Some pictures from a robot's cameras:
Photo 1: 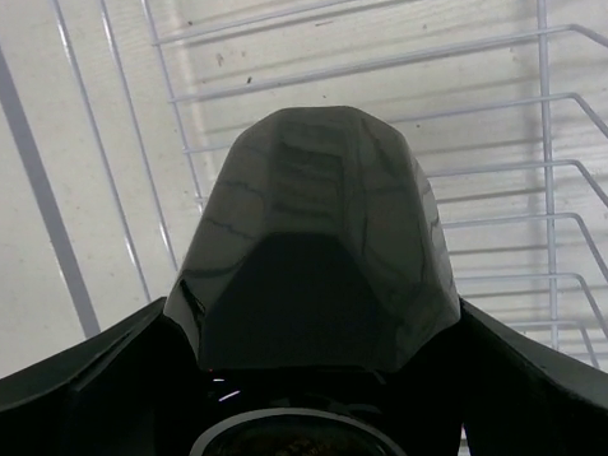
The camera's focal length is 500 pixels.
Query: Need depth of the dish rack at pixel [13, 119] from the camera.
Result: 0.20 m or so.
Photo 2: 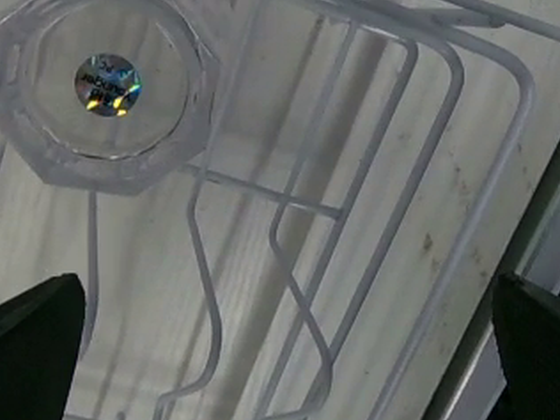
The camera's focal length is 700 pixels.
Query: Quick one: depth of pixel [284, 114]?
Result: Looks like 0.24 m.
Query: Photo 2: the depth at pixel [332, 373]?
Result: 0.29 m or so.
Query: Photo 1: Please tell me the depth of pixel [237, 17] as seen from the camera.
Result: About 0.27 m from the camera.
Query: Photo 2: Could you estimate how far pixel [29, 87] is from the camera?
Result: About 0.14 m.
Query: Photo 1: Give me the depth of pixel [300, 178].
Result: Its depth is about 0.13 m.
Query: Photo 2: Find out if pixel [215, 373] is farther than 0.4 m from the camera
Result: no
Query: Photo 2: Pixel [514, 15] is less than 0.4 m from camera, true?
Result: yes
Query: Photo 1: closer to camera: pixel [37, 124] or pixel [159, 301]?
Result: Pixel [159, 301].
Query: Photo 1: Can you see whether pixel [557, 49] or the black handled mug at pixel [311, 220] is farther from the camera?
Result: Farther: pixel [557, 49]
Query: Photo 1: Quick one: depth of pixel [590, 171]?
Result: About 0.26 m.
